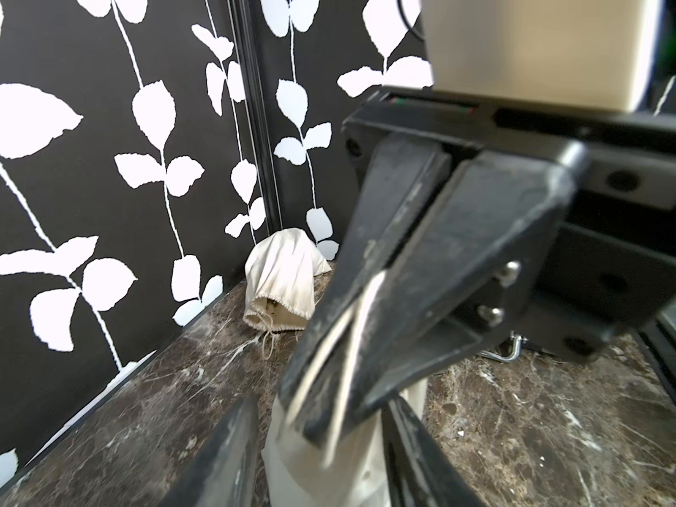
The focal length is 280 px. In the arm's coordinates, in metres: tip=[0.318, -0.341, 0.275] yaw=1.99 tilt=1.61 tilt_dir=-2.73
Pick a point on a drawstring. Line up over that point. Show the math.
Drawstring: at (358, 339)
Going straight down, the gripper lands: below the image
Gap right in the image ≈ 0.014 m
Gap up in the image ≈ -0.013 m (measured parallel to the ground, though from here the point appears above the landing spot)
Image right, in the arm's axes = (cos(yaw), sin(yaw)) = (cos(1.99), sin(1.99)) = (-0.407, 0.913)
Image up, in the arm's axes = (-sin(yaw), cos(yaw)) = (-0.913, -0.407)
Move = gap right × image right + gap up × image up = 0.014 × (-0.407, 0.913) + (-0.013) × (-0.913, -0.407) = (0.006, 0.018) m
Goal = tip + move = (0.318, -0.341) + (0.006, 0.018) = (0.324, -0.323) m
Length of the move = √(0.006² + 0.018²) = 0.019 m
Already lined up (within 0.02 m)? 0.019 < 0.02, so yes
